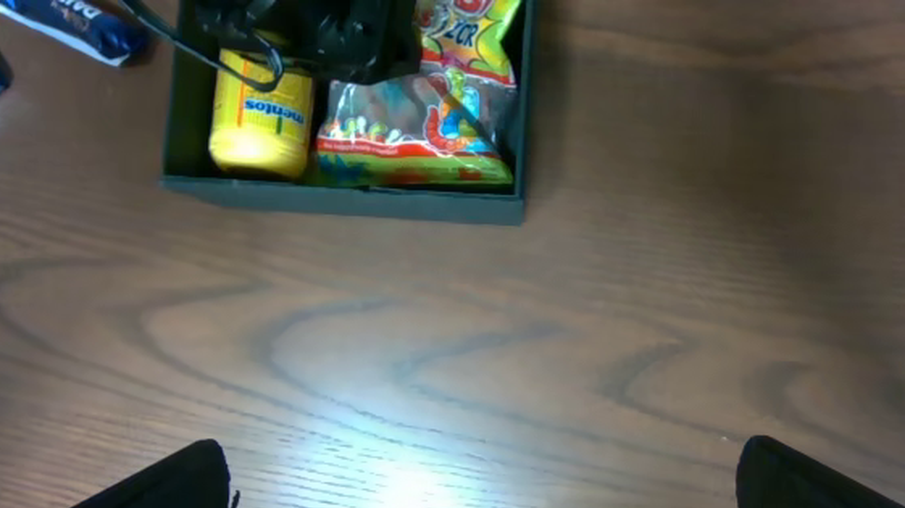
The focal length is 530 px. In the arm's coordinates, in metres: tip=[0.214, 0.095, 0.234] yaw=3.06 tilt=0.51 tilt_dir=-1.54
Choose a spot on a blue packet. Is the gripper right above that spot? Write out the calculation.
Blue packet: at (94, 31)
Spot straight below the gripper: (500, 373)
Offset right in the image ≈ -0.270 m
Offset up in the image ≈ 0.224 m
Image right, in the arm's axes = (cos(yaw), sin(yaw)) = (cos(3.06), sin(3.06)) = (-0.997, 0.082)
Image up, in the arm's axes = (-sin(yaw), cos(yaw)) = (-0.082, -0.997)
Move = offset right · image right + offset up · image up = -0.270 · (-0.997, 0.082) + 0.224 · (-0.082, -0.997) = (0.251, -0.245) m
Goal = tip + move = (0.214, 0.095) + (0.251, -0.245) = (0.465, -0.150) m
Length of the move = √(0.251² + (-0.245)²) = 0.351 m
Lined up (within 0.02 m)? 0.351 ≥ 0.02, so no
